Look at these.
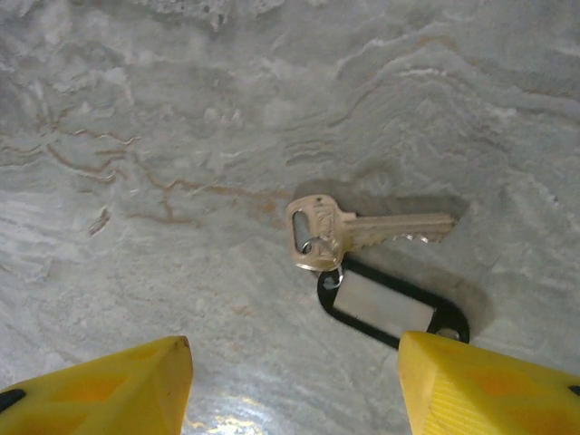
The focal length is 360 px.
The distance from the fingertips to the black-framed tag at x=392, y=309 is 0.037 m.
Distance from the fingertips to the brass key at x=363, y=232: 0.041 m.
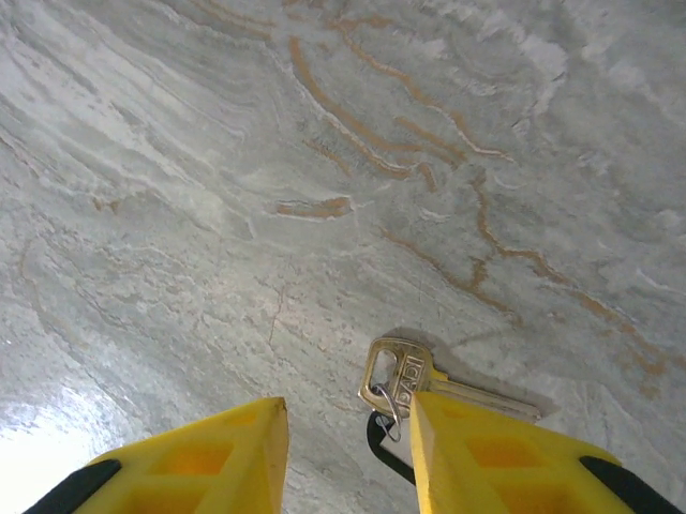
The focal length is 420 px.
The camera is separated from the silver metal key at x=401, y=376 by 0.130 m.
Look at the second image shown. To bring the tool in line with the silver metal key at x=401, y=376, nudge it right.
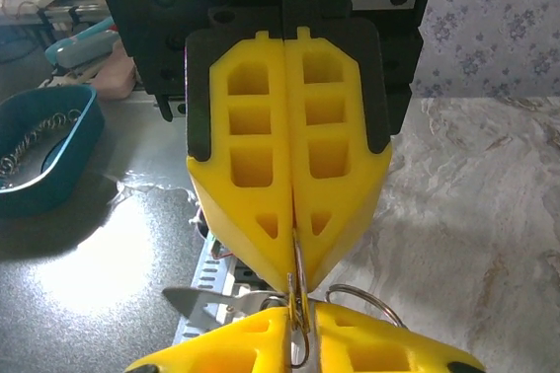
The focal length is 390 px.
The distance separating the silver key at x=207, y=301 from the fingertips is 0.355 m.
